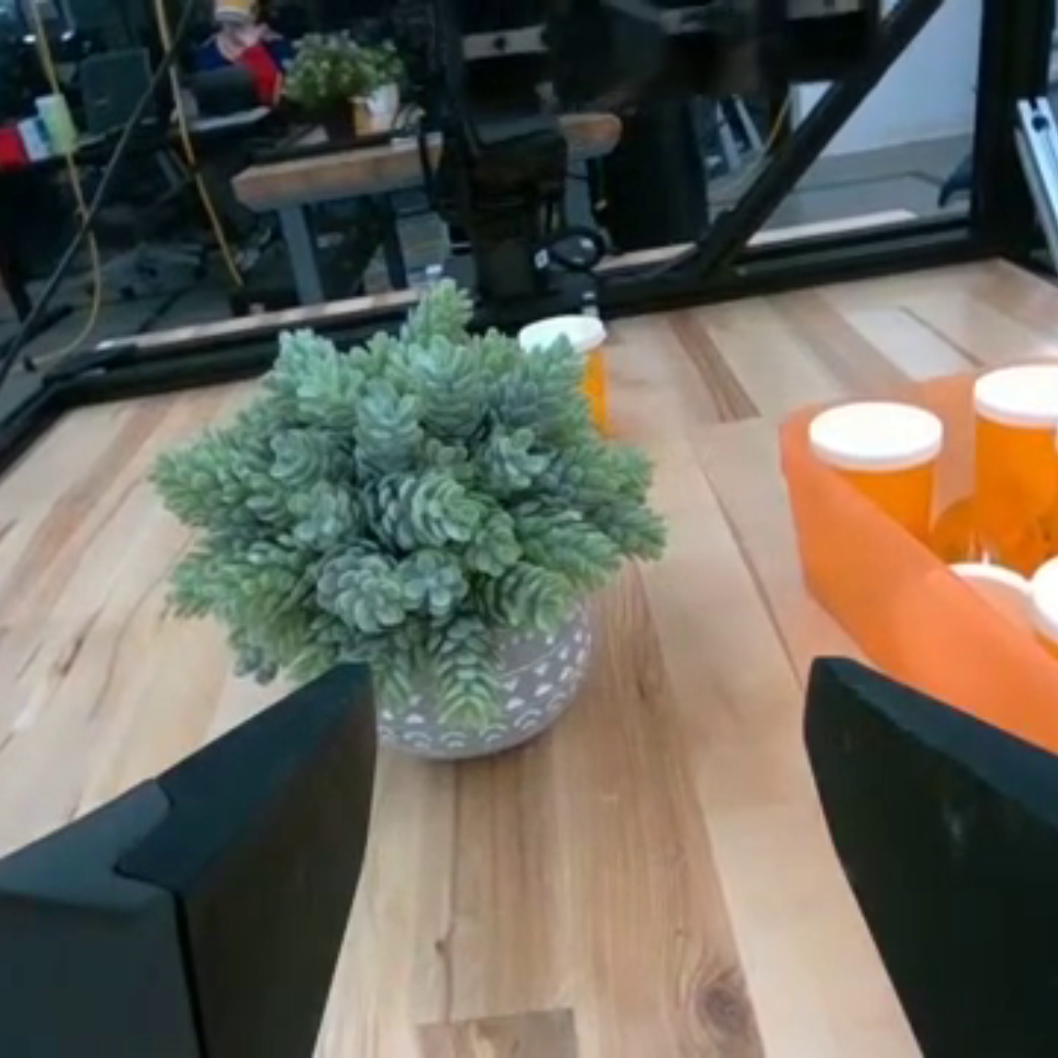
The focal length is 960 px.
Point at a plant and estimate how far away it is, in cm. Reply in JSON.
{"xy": [409, 501], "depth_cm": 25.6}
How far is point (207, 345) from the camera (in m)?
0.781
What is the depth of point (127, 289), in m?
3.552
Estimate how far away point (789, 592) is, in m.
0.384
